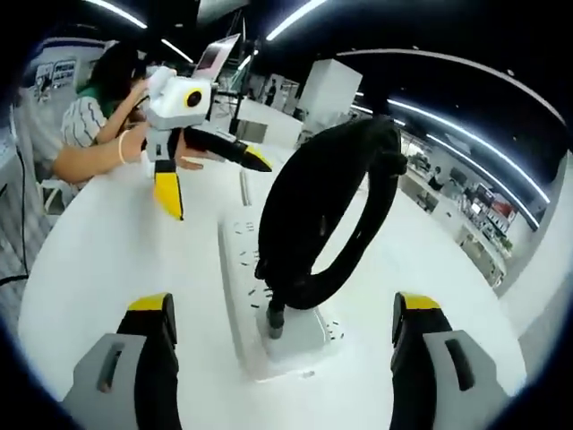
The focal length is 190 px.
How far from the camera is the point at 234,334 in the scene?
14.6 centimetres

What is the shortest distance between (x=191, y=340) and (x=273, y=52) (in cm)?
602.5

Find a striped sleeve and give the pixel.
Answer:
[86, 125]

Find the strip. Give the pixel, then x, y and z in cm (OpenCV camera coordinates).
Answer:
[238,269], at (-4.8, 5.6, 18.4)

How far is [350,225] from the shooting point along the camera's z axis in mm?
392

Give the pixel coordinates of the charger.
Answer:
[300,331]

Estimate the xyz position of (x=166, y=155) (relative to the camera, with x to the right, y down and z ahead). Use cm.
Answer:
(-12.5, -6.2, 16.5)

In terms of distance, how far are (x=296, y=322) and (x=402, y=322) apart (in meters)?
0.098

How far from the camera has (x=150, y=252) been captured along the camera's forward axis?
178mm

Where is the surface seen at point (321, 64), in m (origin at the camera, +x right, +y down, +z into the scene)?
(0.967, -3.955, 3.749)

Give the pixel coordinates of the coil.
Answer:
(291, 193)

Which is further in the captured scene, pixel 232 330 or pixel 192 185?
pixel 192 185

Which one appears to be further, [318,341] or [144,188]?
[144,188]

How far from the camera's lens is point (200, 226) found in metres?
0.244

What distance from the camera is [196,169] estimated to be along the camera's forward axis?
11.73 inches

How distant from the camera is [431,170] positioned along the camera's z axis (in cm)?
351.0

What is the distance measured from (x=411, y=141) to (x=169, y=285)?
5405 millimetres

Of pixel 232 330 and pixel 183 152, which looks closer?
pixel 232 330

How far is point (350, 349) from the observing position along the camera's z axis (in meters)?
0.161

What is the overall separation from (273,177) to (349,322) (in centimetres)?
36.1

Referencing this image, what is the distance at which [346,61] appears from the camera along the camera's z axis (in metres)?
3.472
